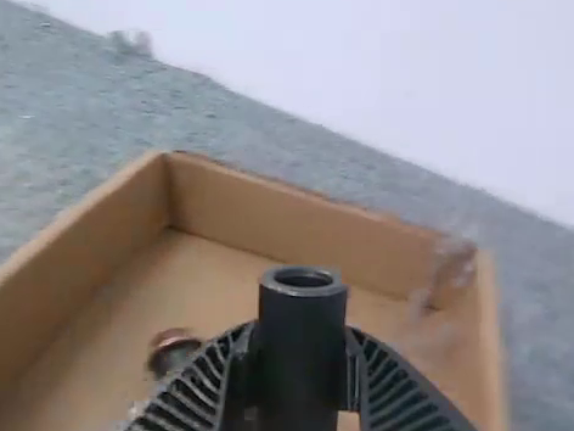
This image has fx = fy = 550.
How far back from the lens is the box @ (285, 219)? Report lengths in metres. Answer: 0.29 metres.
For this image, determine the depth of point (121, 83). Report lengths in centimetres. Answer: 46 centimetres or so.
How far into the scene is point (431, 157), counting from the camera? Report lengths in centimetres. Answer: About 43 centimetres from the camera.
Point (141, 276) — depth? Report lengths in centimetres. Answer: 28 centimetres.
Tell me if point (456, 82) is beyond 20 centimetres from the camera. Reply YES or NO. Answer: YES.
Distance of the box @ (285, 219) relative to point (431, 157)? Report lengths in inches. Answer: 7 inches or so.
